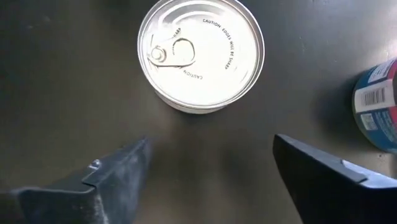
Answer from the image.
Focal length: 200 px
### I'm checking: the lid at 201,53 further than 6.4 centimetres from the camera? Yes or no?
Yes.

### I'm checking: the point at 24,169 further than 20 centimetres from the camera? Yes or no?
No.

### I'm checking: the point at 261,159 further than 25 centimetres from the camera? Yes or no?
No.

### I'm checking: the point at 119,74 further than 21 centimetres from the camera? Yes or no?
No.

